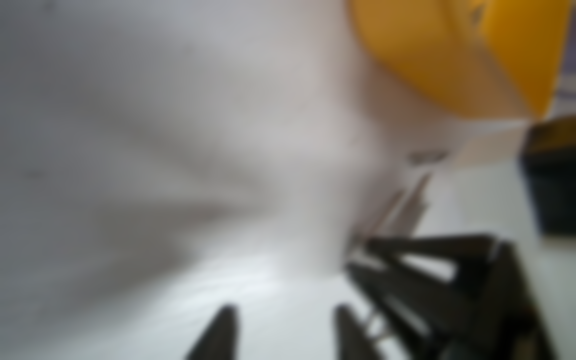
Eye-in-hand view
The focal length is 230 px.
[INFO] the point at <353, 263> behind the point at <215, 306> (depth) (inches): 2
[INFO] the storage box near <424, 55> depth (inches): 5
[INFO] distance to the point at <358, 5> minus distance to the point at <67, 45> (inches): 2
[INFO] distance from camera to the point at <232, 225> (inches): 5
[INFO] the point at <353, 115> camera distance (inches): 6
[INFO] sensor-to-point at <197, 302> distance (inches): 5
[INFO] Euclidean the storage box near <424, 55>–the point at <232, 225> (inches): 6
